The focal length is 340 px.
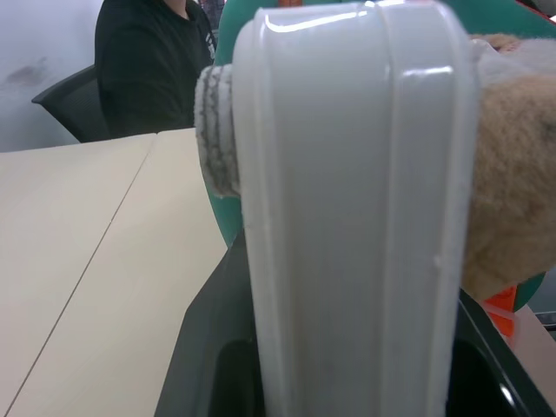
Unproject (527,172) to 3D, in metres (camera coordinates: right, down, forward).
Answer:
(0.049, -0.007, 0.067)

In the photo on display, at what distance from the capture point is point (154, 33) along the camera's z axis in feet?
2.694

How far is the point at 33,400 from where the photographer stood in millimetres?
259

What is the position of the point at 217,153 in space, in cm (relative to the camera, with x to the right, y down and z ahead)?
(-1.1, -1.0, 6.2)

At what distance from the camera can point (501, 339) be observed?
0.210 feet

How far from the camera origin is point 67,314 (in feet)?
1.036

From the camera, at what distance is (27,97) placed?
2.616ft

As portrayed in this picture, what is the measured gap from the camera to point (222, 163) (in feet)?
0.205

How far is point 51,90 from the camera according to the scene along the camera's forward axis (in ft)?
2.760

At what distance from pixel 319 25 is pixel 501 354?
0.220 feet

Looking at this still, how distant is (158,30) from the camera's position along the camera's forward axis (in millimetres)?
828

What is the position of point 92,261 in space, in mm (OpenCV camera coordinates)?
(-200, 55, 367)

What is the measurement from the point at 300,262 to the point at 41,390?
307 millimetres

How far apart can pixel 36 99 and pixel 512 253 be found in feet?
3.299

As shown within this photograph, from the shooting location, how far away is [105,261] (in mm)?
364

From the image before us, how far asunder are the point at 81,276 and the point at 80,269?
0.41 inches
